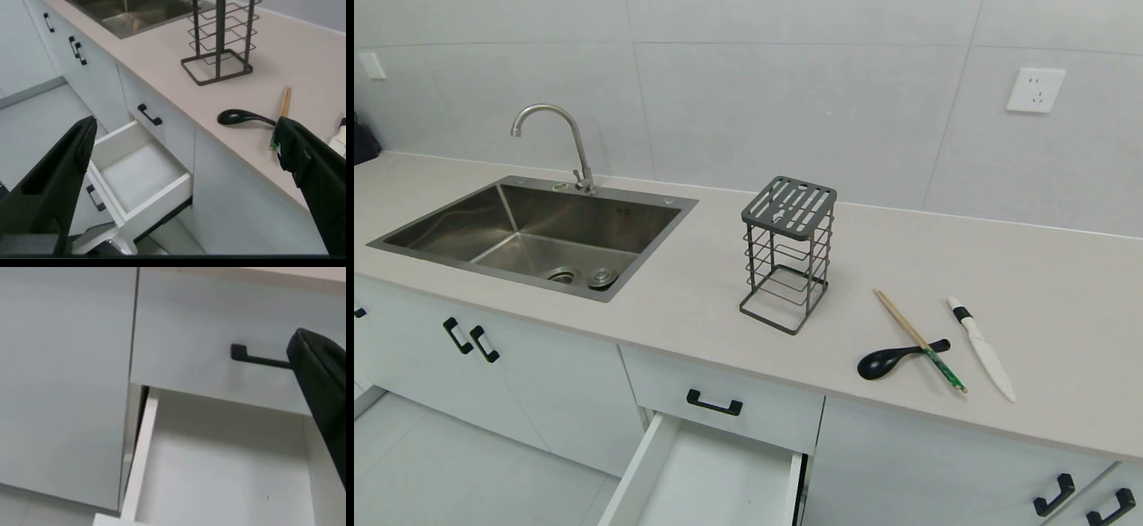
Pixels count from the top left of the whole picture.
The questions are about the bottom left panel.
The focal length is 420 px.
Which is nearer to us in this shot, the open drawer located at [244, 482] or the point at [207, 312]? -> the point at [207, 312]
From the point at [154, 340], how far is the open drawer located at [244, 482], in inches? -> 13.1 inches
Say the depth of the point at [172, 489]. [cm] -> 75.8 centimetres
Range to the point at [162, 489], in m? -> 0.754 metres
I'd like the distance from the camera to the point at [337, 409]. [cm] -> 11.3 centimetres
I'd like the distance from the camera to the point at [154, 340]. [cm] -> 60.4 centimetres
